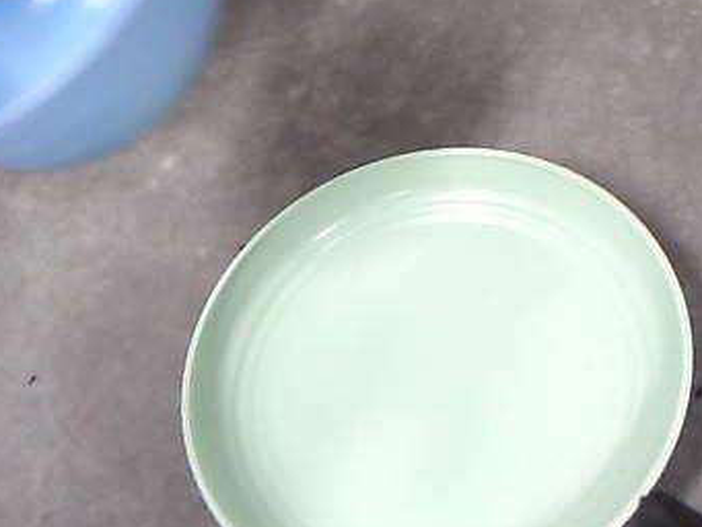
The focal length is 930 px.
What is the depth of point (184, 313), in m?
0.443
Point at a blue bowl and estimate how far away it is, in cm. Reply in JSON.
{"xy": [99, 62], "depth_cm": 31.2}
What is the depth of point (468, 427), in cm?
36.2
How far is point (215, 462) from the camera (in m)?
0.375
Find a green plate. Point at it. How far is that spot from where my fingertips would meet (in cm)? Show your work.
Where the fingertips would meet: at (307, 524), depth: about 12.3 cm
Green plate: at (437, 375), depth: about 37.7 cm
Ahead = object depth - fingertip depth = 37.7 - 12.3 = 25.4 cm
Right of the fingertips: about 5.5 cm
Down from the fingertips: about 0.1 cm
Distance = sqrt(ahead^2 + right^2 + down^2) = sqrt(25.4^2 + 5.5^2 + 0.1^2) = 26.0 cm
